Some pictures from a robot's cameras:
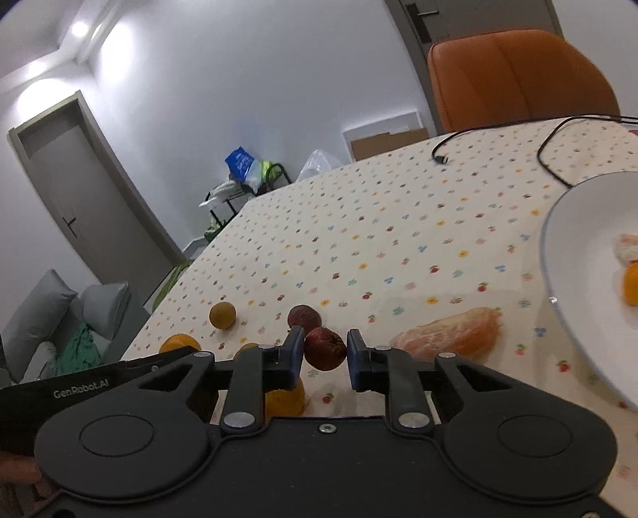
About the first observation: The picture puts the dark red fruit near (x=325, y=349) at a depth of 4.7 inches.
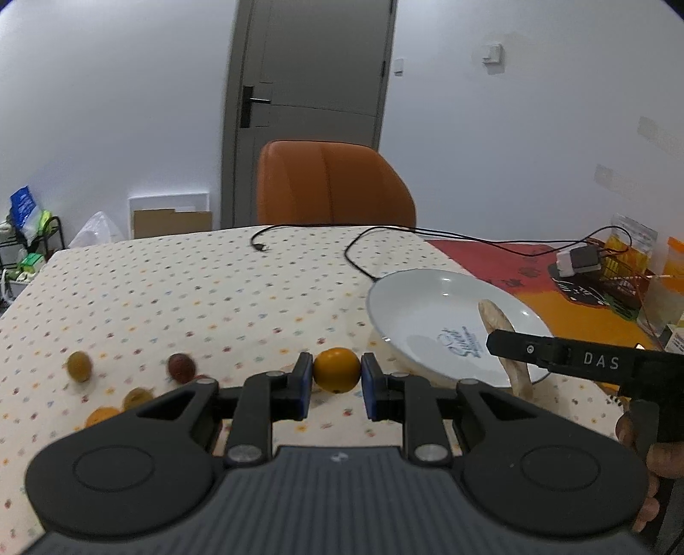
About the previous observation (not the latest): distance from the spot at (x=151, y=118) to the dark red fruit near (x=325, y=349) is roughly 100.0 inches
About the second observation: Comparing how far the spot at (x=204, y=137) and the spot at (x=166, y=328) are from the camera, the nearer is the spot at (x=166, y=328).
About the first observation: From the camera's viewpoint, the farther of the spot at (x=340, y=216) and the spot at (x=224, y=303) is the spot at (x=340, y=216).
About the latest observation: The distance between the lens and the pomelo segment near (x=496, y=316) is 8.5 inches.
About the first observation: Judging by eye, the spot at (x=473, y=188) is 11.0 inches from the camera.
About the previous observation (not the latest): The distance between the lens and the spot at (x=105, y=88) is 68.1 inches.
